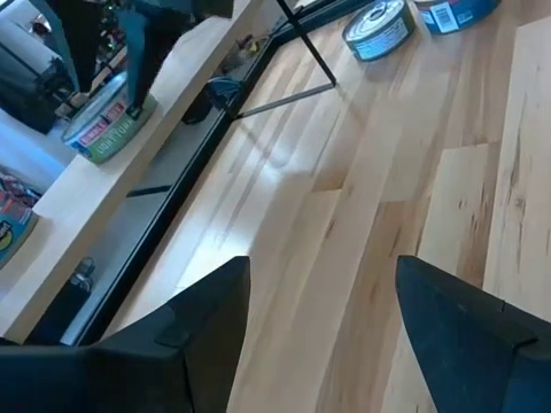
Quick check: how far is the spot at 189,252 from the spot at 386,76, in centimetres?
30.4 centimetres

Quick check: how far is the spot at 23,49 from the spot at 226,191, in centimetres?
397.9 centimetres

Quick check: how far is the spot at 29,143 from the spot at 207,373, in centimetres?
459.2 centimetres

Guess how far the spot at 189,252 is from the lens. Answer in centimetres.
44.4 centimetres

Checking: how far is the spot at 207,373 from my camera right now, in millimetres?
69 millimetres

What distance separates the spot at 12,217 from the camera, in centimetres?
33.1 centimetres

